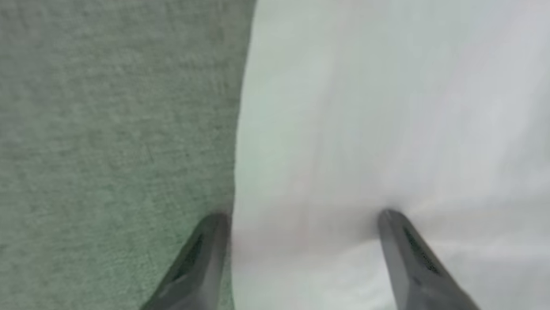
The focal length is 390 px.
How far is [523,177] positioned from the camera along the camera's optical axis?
9.4 cm

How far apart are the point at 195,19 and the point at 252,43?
0.012 metres

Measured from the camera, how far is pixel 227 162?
0.089m

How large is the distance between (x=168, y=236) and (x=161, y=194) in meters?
0.012

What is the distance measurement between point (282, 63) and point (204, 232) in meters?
0.042

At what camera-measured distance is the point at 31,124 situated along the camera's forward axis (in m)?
0.084

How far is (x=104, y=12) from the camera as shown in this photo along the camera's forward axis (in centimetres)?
7.6

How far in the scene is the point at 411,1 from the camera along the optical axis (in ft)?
0.252

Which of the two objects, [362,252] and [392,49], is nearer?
[392,49]

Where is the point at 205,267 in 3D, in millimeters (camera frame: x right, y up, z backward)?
(-14, -23, -81)

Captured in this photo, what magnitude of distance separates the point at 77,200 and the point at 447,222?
0.091 metres

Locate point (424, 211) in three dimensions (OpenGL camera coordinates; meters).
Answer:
(0.038, -0.014, -0.096)

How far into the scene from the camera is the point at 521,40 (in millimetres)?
81

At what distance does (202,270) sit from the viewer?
0.081 meters

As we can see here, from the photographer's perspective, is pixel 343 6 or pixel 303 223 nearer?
pixel 343 6

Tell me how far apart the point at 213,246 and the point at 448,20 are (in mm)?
70

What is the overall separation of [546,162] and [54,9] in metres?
0.114

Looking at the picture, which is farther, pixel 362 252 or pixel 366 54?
pixel 362 252

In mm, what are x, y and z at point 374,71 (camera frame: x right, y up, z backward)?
(21, 18, -83)

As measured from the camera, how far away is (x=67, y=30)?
0.252 ft

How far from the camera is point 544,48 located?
0.268 ft
